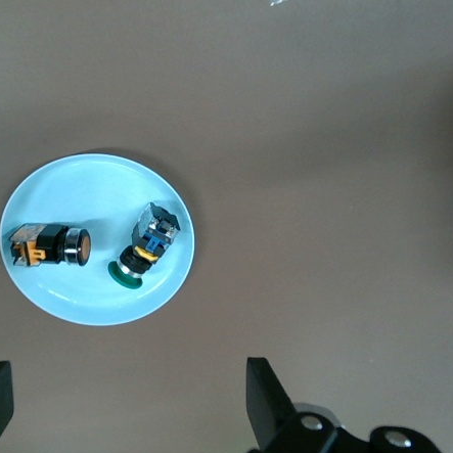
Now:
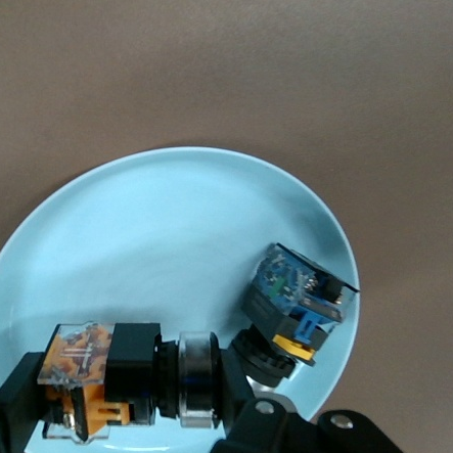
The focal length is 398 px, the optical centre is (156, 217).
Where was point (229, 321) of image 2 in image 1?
[127, 241]
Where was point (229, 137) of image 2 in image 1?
[127, 148]
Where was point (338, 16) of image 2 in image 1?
[184, 92]
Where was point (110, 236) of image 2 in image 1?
[66, 191]
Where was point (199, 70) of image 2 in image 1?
[111, 115]
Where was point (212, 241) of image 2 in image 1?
[118, 198]
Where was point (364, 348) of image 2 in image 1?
[207, 266]
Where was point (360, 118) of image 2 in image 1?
[198, 143]
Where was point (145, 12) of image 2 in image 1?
[84, 87]
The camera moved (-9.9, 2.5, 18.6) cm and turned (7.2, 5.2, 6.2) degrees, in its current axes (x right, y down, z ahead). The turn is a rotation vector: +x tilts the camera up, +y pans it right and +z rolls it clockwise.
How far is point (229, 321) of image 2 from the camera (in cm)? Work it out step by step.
In image 1: (127, 241)
Lens distortion: small
With the camera's turn undone = (127, 241) rotated by (-7.2, -5.2, -6.2) degrees = (95, 297)
Disparity in x = 95 - 229 = -134 px
Pixels from centre = 95 - 156 = -61 px
Depth = (focal length * move right - pixels from centre * move ahead) / disparity = (398 * (-9.9) - (-61) * 18.6) / (-134) = (-3940.2 - (-1134.6)) / (-134) = -2805.6 / (-134) = 20.9 cm
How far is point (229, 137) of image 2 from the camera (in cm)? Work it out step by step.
In image 1: (127, 148)
Lens distortion: small
With the camera's turn undone = (127, 148) rotated by (-7.2, -5.2, -6.2) degrees = (86, 204)
Disparity in x = 86 - 229 = -143 px
Pixels from centre = 86 - 156 = -70 px
Depth = (focal length * move right - pixels from centre * move ahead) / disparity = (398 * (-9.9) - (-70) * 18.6) / (-143) = (-3940.2 - (-1302)) / (-143) = -2638.2 / (-143) = 18.4 cm
